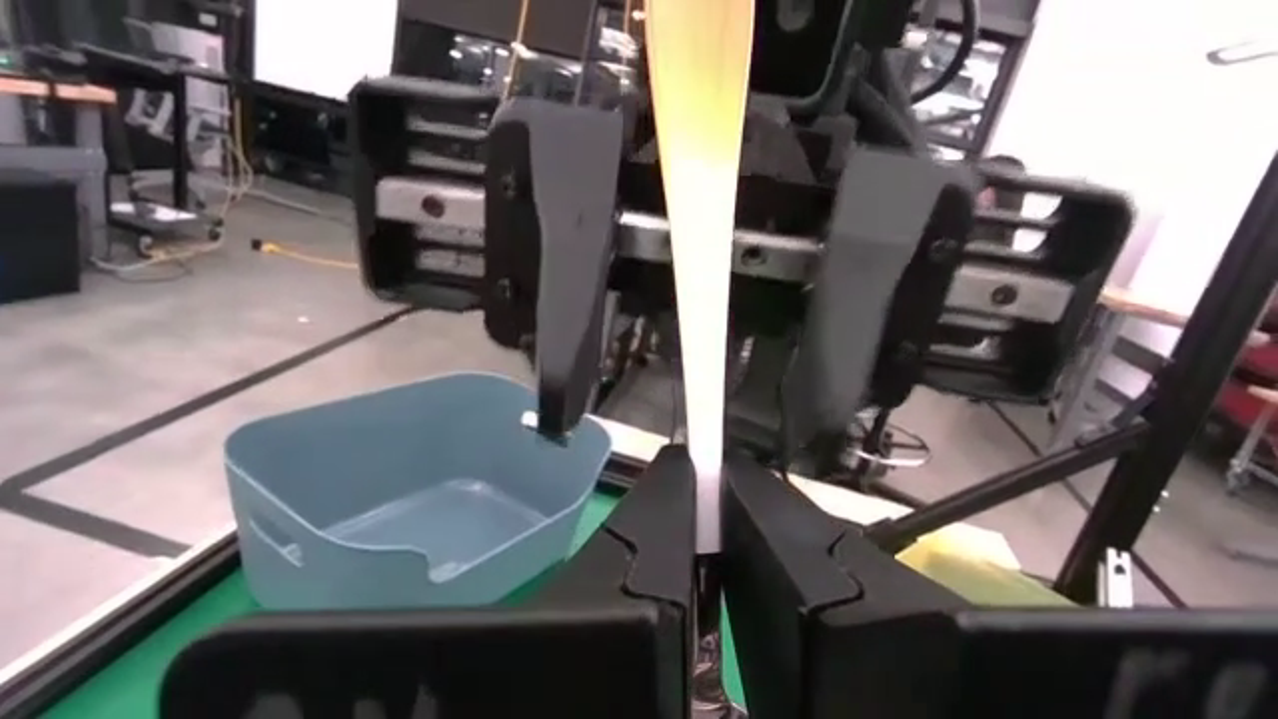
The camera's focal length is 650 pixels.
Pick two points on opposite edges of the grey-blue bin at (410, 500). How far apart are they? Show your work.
Physical size ≈ 27.1 cm
Opposite edges: (236, 523), (600, 471)
Apparent size = sqrt((600 - 236)^2 + (523 - 471)^2) = 368 px
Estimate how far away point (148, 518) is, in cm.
162.4
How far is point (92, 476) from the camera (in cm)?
171.6
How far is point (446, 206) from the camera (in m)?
0.161
